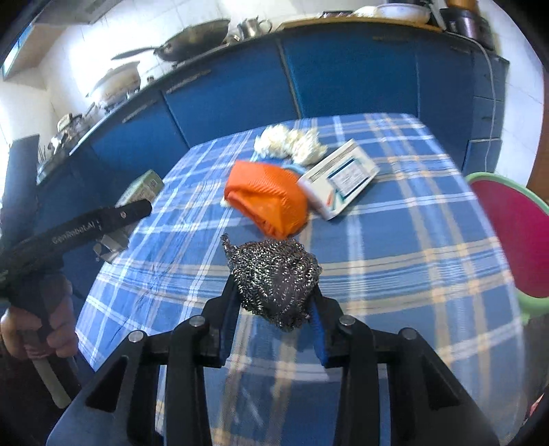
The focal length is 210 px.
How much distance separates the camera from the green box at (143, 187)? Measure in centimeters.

roughly 17.9cm

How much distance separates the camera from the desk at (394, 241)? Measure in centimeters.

roughly 16.6cm

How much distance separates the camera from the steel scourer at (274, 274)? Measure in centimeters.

roughly 9.7cm

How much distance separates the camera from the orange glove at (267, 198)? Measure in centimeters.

roughly 19.2cm

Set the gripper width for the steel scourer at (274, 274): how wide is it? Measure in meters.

roughly 0.043m

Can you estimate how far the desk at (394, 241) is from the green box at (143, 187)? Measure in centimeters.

roughly 24.4cm

